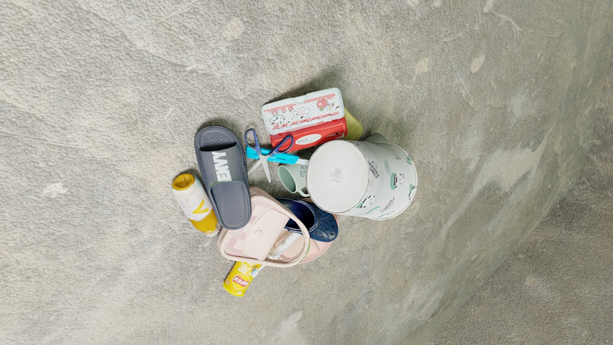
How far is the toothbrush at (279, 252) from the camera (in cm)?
126.4
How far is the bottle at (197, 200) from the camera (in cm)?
105.7
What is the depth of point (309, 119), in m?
1.076
